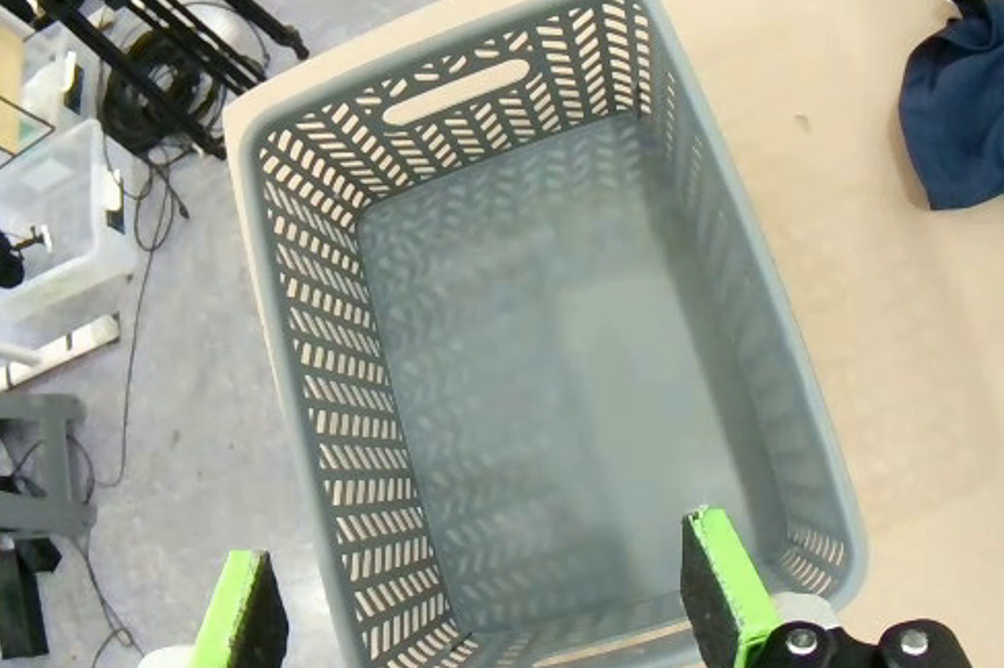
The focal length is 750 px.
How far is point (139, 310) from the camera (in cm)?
159.8
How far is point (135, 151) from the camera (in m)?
1.675
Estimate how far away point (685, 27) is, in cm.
45.3
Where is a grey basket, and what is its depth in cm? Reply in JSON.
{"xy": [314, 341], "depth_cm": 37.3}
